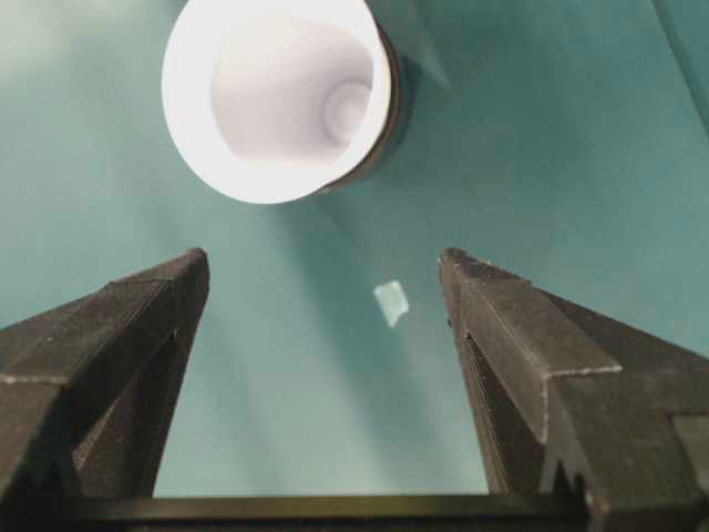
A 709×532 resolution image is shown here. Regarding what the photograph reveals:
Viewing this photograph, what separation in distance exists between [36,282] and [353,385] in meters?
0.167

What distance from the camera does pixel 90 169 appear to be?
345mm

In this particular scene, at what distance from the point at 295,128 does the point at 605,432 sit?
0.807ft

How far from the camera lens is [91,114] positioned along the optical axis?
1.119 feet

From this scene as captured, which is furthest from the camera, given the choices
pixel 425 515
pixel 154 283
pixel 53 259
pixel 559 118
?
pixel 53 259

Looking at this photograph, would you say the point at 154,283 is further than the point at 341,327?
No

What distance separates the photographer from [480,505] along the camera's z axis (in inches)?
2.88

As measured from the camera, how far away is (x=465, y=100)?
1.023 feet

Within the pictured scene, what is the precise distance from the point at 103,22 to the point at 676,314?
0.289m

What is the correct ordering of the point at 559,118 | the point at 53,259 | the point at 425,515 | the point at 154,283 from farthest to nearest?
1. the point at 53,259
2. the point at 559,118
3. the point at 154,283
4. the point at 425,515

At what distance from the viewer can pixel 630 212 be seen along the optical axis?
0.308 m

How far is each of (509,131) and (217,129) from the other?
5.01 inches

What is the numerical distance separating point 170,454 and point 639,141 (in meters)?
0.264

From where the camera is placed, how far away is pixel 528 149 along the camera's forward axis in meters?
0.311

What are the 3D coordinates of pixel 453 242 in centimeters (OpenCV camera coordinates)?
(4.6, -1.5, 32.2)

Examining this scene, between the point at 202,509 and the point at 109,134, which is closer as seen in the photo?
the point at 202,509

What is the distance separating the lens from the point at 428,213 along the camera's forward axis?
0.322 m

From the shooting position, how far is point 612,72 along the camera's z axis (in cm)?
30.0

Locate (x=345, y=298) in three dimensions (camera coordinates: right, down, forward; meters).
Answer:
(-0.002, 0.010, 0.334)

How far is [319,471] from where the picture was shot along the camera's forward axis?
1.146ft

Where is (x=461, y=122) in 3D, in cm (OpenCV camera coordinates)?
(4.9, -6.7, 31.4)

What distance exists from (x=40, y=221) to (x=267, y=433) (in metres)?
0.153
